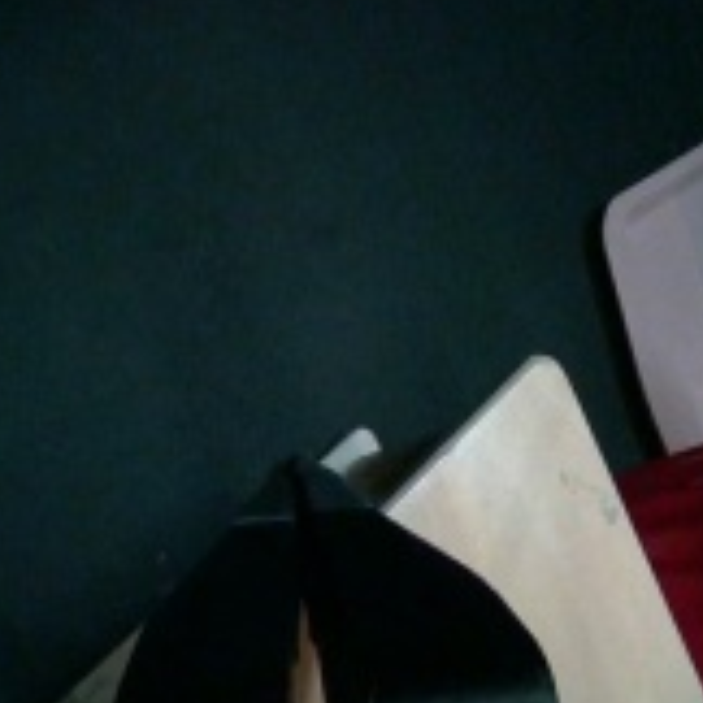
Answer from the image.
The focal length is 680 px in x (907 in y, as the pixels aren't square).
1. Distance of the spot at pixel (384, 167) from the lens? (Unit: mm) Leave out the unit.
295
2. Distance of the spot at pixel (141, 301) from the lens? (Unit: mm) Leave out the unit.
245
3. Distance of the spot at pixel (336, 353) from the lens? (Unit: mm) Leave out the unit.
273
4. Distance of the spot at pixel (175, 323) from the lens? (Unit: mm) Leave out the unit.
249
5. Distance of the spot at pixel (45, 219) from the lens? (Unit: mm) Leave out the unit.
236
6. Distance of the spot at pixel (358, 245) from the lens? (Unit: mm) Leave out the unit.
285
